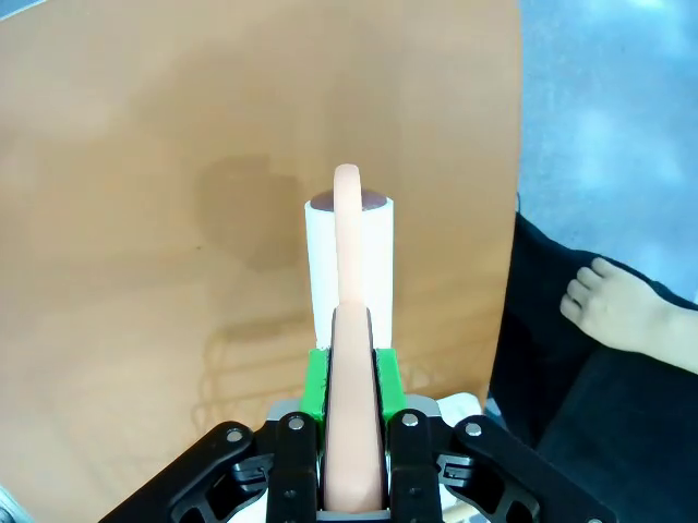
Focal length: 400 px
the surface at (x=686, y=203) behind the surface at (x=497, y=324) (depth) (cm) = 124.9
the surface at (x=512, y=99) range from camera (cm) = 27.3
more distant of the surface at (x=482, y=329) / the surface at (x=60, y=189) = surface at (x=482, y=329)
